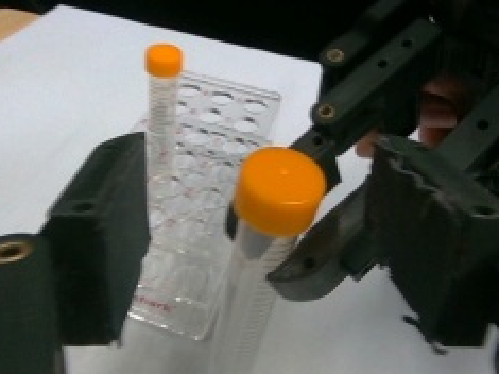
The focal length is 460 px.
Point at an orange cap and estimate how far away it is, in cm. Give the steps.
Position in the image: (281, 190)
Opposite edges: (261, 232), (294, 151)
Span in pixels = √((294 - 261)² + (232 - 151)²) = 87 px
Physical span ≈ 2.2 cm
Distance from the camera = focal length × physical span / span in pixels = 460 × 2.2 / 87 = 11.6 cm
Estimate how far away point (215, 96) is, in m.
0.33
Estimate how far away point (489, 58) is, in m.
0.15
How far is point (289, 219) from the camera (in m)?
0.11
